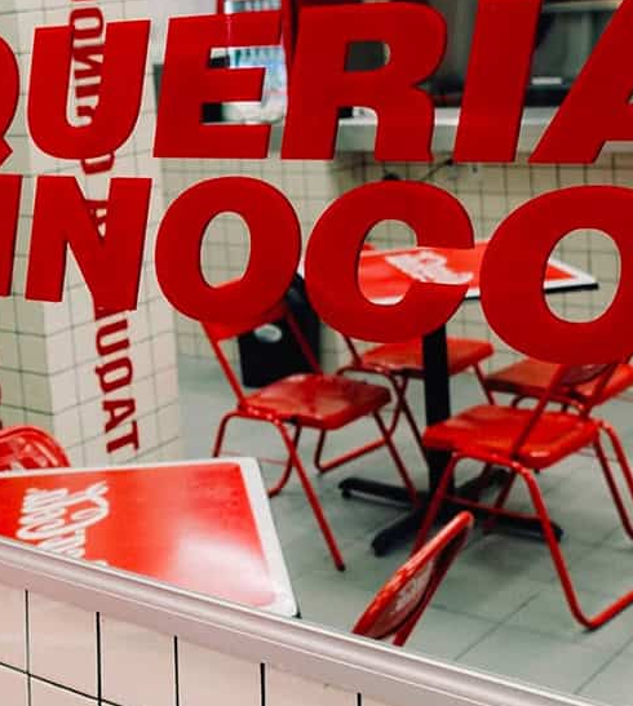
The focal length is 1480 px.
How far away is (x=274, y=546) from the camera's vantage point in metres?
2.38

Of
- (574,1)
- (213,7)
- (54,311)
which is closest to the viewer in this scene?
(574,1)

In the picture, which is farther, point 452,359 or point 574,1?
point 452,359

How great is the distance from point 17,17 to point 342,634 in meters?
1.17

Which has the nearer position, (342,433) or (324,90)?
(324,90)

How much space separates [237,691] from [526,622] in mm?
626

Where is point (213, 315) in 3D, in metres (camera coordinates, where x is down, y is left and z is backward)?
(-0.05, 0.15, -2.12)

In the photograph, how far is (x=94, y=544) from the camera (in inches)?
94.3

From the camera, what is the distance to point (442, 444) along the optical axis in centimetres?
256

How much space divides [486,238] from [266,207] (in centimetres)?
33

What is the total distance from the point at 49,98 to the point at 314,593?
0.86 meters

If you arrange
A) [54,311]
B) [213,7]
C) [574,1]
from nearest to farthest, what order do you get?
1. [574,1]
2. [213,7]
3. [54,311]

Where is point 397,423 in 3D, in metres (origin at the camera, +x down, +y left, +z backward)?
(0.12, -0.13, -2.45)

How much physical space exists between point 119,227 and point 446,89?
59 cm

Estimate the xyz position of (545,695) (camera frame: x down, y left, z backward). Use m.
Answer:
(0.38, -0.26, -1.68)

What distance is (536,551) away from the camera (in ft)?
8.61

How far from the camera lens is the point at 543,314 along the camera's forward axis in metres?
1.76

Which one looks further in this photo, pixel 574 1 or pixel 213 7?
pixel 213 7

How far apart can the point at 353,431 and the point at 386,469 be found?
0.18 metres

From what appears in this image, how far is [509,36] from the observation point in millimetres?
1749

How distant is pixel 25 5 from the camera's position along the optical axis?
7.76ft

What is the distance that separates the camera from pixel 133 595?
2.09 m

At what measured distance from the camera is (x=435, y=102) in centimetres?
183
